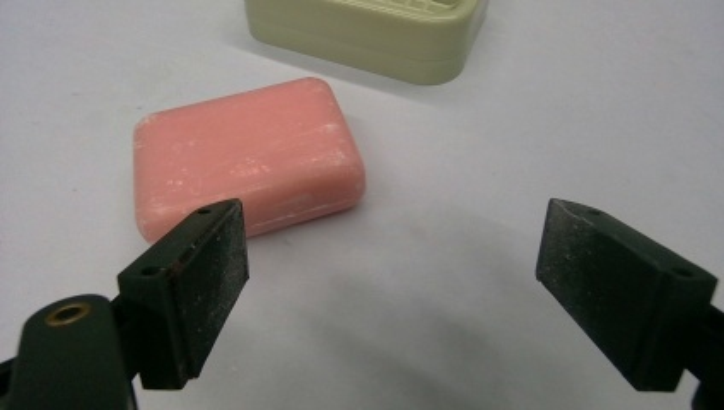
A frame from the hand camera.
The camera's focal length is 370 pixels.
1. What's the distance from my viewpoint to the spot at column 185, row 320?
[A] 36.1cm
[B] 6.6cm
[C] 20.4cm
[D] 11.6cm
B
2. What's the distance from my viewpoint to the spot at column 398, row 311?
[A] 12.6cm
[B] 8.6cm
[C] 5.8cm
A
3. What's the distance from my viewpoint to the spot at column 279, row 99?
[A] 13.7cm
[B] 7.1cm
A
4. What's the distance from my viewpoint to the spot at column 519, row 246?
[A] 27.8cm
[B] 13.8cm
B
5. What's the distance from my viewpoint to the spot at column 601, row 333?
[A] 7.5cm
[B] 3.7cm
A
